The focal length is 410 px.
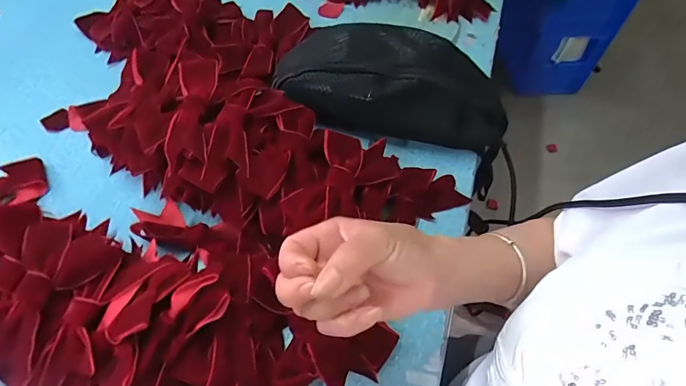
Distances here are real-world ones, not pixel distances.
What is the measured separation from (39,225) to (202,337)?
0.588ft

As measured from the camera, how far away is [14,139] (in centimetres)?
48.5

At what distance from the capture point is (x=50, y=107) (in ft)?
1.68

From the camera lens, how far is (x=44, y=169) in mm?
462

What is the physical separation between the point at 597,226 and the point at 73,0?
29.95 inches

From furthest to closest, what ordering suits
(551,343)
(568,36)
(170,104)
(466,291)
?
(568,36)
(170,104)
(466,291)
(551,343)

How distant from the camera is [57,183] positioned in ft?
1.50

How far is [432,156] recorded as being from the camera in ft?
1.58

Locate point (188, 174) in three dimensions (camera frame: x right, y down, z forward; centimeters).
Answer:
(-14.3, -1.7, 37.5)

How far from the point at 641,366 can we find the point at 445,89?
31.7 centimetres

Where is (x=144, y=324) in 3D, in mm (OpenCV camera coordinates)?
(-144, 95, 294)

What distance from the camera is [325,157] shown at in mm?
405

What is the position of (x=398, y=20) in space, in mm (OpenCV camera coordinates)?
(85, -261, 617)

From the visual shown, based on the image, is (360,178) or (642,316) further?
(360,178)

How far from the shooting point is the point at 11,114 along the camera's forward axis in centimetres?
50.7

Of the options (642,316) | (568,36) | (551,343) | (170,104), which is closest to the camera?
(642,316)

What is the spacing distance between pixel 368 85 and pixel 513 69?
1.07 metres

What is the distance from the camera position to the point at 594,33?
3.839 ft

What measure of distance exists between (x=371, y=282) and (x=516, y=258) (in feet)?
0.44

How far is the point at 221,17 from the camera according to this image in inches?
22.98

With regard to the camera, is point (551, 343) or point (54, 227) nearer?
point (551, 343)

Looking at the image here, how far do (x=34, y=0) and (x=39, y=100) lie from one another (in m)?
0.25

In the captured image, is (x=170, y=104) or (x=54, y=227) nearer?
(x=54, y=227)
